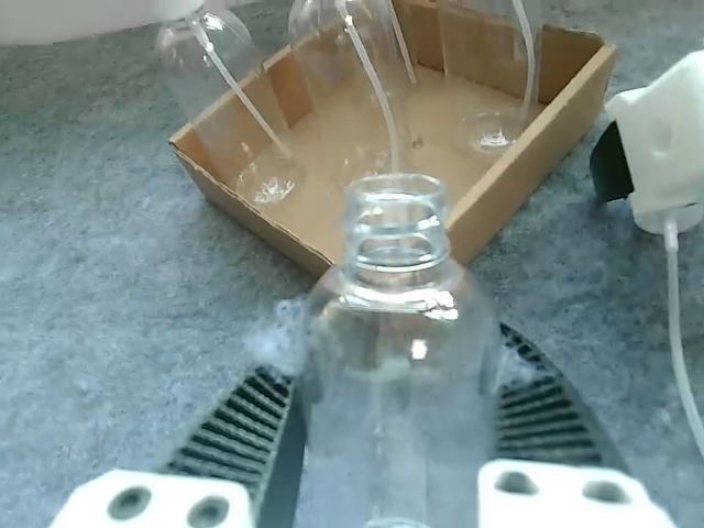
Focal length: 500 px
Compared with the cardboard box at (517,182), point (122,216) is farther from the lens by 8.9cm.
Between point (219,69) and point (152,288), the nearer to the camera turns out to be point (219,69).
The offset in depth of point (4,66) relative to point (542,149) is 25.6cm.
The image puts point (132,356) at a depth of 22.9cm.
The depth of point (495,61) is 21.9cm.
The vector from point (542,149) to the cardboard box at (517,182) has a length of 1.7cm.
